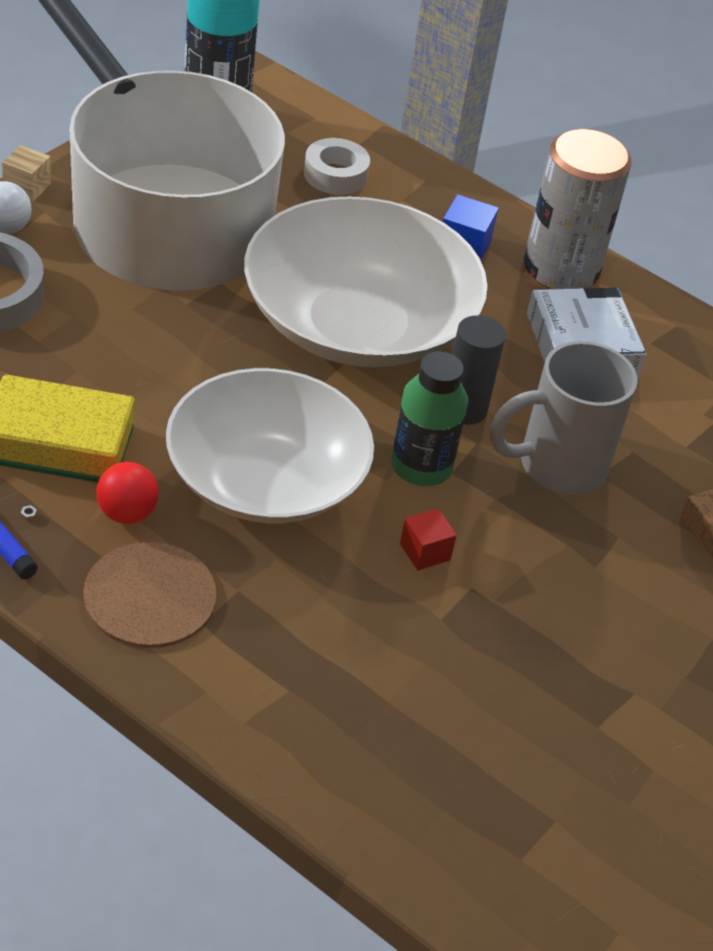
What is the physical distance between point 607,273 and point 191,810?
97.1 cm

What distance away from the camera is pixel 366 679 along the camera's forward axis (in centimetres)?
112.5

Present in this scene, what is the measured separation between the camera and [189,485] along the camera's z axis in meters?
1.173

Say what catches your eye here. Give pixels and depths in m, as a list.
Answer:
- bowl (364, 280): 1.400 m
- pot (169, 156): 1.472 m

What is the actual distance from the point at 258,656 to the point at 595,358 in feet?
1.111

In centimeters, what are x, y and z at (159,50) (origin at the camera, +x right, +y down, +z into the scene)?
(-37.4, -80.6, 324.3)

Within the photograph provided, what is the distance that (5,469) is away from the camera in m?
1.217

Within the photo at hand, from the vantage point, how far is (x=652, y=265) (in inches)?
116.65

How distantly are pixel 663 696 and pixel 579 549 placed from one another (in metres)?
0.134

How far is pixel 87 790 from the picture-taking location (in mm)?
2108

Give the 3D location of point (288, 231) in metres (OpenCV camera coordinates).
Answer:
(-0.055, -0.197, 1.383)

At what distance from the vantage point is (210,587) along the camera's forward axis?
1.159 m

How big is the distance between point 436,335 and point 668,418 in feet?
0.632

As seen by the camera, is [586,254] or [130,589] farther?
[586,254]

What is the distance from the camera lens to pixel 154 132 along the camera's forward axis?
145.2 cm

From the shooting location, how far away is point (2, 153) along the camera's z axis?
2.968 m

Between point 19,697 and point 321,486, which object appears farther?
point 19,697

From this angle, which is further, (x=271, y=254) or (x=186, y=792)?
(x=186, y=792)
